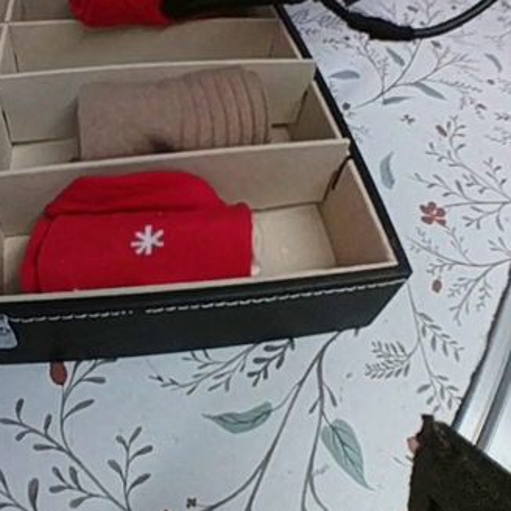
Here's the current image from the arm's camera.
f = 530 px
(1) In a straight line, how far is the tan ribbed roll located at x=173, y=112 from the fingertips? Use a full sentence.
Solution: The separation between the fingertips and the tan ribbed roll located at x=173, y=112 measures 158 millimeters.
(2) Report the distance the red roll located at x=142, y=245 lies ahead of the fingertips along the gripper's heading. Use a full sentence.
Solution: Measured along the approach axis, the fingertips are short of the red roll located at x=142, y=245 by 106 millimeters.
(3) Measure the sideways offset of the red roll located at x=142, y=245 from the jaws. Use a full sentence.
Solution: The lateral move that lines the hand up with the red roll located at x=142, y=245 is 16 millimeters to the left.
